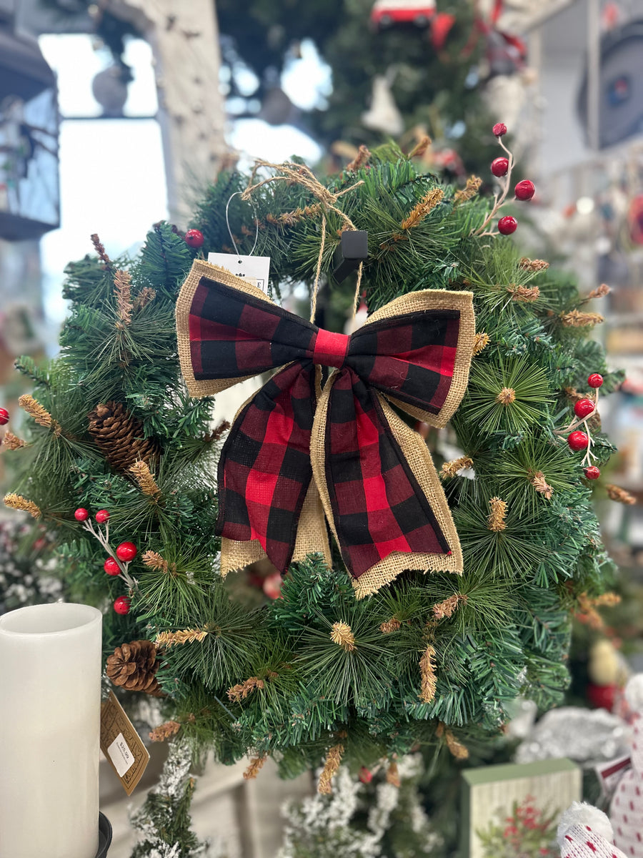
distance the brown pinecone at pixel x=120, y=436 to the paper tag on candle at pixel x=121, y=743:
26.8 cm
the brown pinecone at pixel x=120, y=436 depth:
69.8 cm
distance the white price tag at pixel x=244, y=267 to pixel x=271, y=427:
14.6 cm
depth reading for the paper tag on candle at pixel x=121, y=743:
70.5 cm
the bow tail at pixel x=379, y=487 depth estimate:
68.7 cm
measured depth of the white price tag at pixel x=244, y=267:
71.8 cm
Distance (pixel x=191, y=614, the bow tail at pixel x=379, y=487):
18.9 cm
